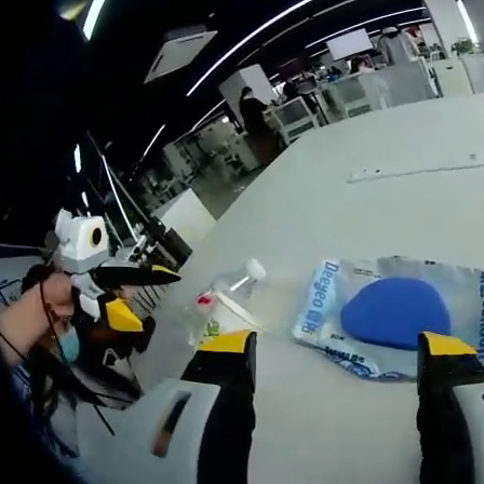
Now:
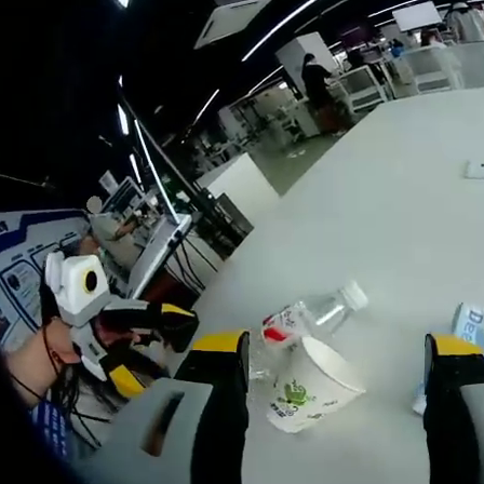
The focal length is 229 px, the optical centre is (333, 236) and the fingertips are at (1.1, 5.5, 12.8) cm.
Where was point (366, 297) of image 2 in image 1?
[264, 269]
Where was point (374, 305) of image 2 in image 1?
[273, 275]
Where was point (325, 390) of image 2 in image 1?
[231, 321]
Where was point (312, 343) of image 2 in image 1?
[227, 298]
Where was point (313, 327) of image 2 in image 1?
[229, 293]
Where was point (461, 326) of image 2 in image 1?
[319, 273]
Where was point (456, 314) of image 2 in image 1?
[316, 266]
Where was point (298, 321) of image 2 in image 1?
[218, 287]
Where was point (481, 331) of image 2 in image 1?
[338, 276]
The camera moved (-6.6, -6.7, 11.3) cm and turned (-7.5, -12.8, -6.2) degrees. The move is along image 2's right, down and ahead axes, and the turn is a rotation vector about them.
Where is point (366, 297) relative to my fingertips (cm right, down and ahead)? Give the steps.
Match in image 1: (264, 269)
Lens distortion: small
Without the rotation = (264, 269) rotated by (7.5, 12.8, 6.2) degrees = (316, 233)
Shift in y = 233 − 297 = -64 px
Pixels from centre = 233 − 236 = -3 px
Depth = (focal length × move down − pixels from centre × move ahead) ÷ shift = (229 × (-6.7) − (-3) × 11.3) ÷ (-64) = (-1534.3 − (-33.9)) ÷ (-64) = -1500.4 ÷ (-64) = 23.4 cm
Right of the camera ≈ 3.5 cm
Down from the camera ≈ 6.5 cm
From the fingertips = (right, down, depth) − fingertips = (3.5, 6.5, 23.4) − (1.1, 5.5, 12.8) = (2.4, 1.0, 10.6) cm
Between the fingers? no
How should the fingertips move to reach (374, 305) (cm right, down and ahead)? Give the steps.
Match in image 1: (273, 275)
Lens distortion: small
Without the rotation = (273, 275) rotated by (7.5, 12.8, 6.2) degrees = (324, 240)
Shift in y = 240 − 305 = -65 px
Pixels from centre = 240 − 236 = 4 px
Depth = (focal length × move down − pixels from centre × move ahead) ÷ shift = (229 × (-6.7) − 4 × 11.3) ÷ (-65) = (-1534.3 − 45.2) ÷ (-65) = -1579.5 ÷ (-65) = 24.3 cm
Right of the camera ≈ 4.5 cm
Down from the camera ≈ 7.7 cm
From the fingertips = (right, down, depth) − fingertips = (4.5, 7.7, 24.3) − (1.1, 5.5, 12.8) = (3.4, 2.2, 11.5) cm
Between the fingers? no
